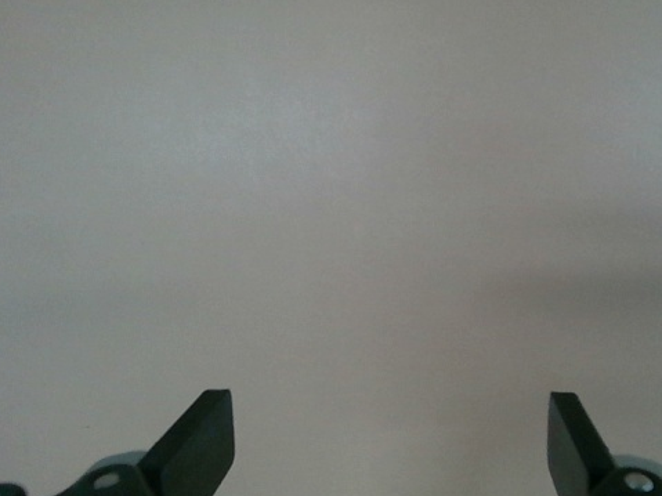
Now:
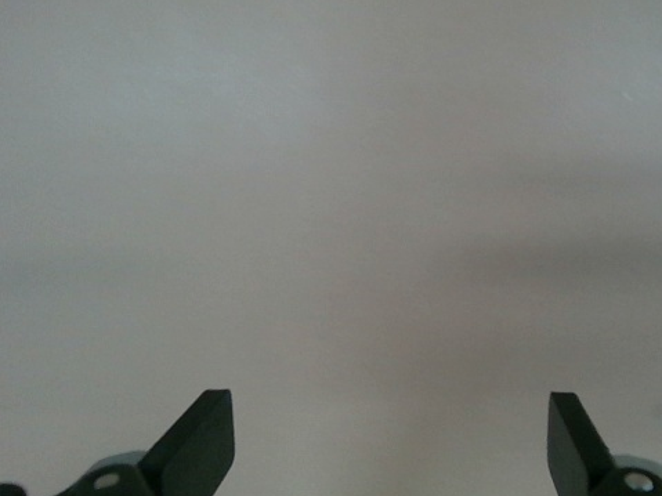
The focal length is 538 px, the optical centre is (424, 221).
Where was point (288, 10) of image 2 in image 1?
[348, 60]
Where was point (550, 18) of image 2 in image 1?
[592, 58]
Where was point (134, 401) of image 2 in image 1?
hidden
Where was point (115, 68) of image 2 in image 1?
[197, 117]
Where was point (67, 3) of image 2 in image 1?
[158, 63]
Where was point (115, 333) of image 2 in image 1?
[190, 359]
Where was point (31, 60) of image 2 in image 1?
[126, 113]
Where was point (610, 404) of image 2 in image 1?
out of view
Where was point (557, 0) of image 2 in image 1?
[598, 41]
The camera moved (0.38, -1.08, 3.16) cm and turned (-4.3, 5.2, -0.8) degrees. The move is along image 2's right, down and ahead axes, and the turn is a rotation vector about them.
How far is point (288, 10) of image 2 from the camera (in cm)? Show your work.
In image 1: (348, 60)
Lens distortion: small
With the camera's turn undone = (348, 60) rotated by (4.3, -5.2, 0.8) degrees = (297, 10)
Parallax in x = 297 - 288 = 9 px, too small to triangulate
Depth by eye ~ 54.2 cm
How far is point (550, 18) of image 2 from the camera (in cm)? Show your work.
In image 1: (592, 58)
Lens distortion: small
With the camera's turn undone = (592, 58) rotated by (4.3, -5.2, 0.8) degrees = (546, 19)
Parallax in x = 546 - 550 = -4 px, too small to triangulate
Depth by eye ~ 55.7 cm
